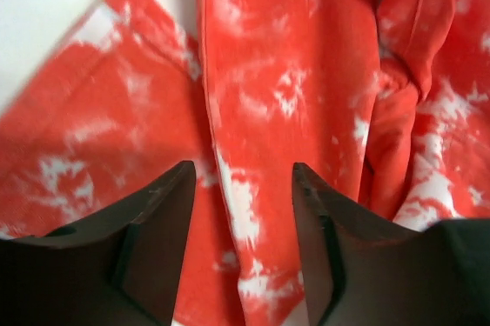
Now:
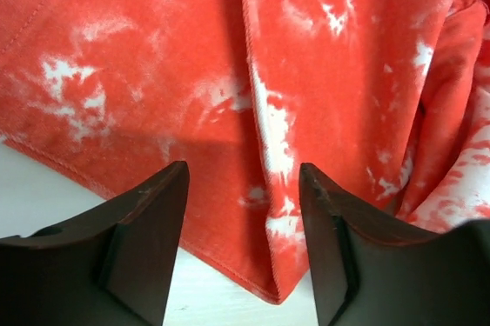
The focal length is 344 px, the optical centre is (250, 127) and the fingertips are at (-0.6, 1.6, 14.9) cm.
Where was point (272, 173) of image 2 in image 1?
[240, 240]
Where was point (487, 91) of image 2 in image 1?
[421, 156]
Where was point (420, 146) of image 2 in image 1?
[372, 204]
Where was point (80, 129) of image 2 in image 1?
[72, 215]
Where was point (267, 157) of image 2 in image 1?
[235, 227]
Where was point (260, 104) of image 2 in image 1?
[225, 182]
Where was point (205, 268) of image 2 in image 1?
out of view
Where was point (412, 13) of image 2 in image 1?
[348, 95]
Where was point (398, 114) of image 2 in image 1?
[346, 178]
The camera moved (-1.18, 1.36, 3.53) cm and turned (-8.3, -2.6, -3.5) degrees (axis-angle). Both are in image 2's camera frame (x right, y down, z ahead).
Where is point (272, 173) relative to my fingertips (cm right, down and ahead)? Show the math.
In image 1: (240, 240)
Lens distortion: small
Corrected for the turn = (240, 240) rotated by (8.3, 2.6, 3.5) degrees = (251, 187)
Parallax in x = 251 - 272 = -21 px
Pixels from centre = 251 - 250 = 1 px
Depth = (focal length × move right - pixels from centre × move ahead) / parallax = (344 × (-1.18) - 1 × 3.53) / (-21) = (-405.92 - 3.53) / (-21) = -409.45 / (-21) = 19.5 cm
Right of the camera = (x - centre x) × depth / focal length = (272 - 250) × 19.5 / 344 = 1.2 cm
Down from the camera = (y - centre y) × depth / focal length = (173 - 127) × 19.5 / 344 = 2.6 cm
Offset = (right, down, depth) - fingertips = (1.2, 2.6, 19.5) - (-0.6, 1.6, 14.9) = (1.8, 1.0, 4.6) cm
Between the fingers? no
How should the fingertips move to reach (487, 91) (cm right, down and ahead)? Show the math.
In image 1: (421, 156)
Lens distortion: small
Corrected for the turn = (421, 156) rotated by (8.3, 2.6, 3.5) degrees = (440, 117)
Parallax in x = 440 - 487 = -47 px
Pixels from centre = 440 - 250 = 190 px
Depth = (focal length × move right - pixels from centre × move ahead) / parallax = (344 × (-1.18) - 190 × 3.53) / (-47) = (-405.92 - 670.7) / (-47) = -1076.62 / (-47) = 22.9 cm
Right of the camera ≈ 16.1 cm
Down from the camera ≈ -2.4 cm
Offset = (right, down, depth) - fingertips = (16.1, -2.4, 22.9) - (-0.6, 1.6, 14.9) = (16.7, -4.0, 8.0) cm
Between the fingers? no
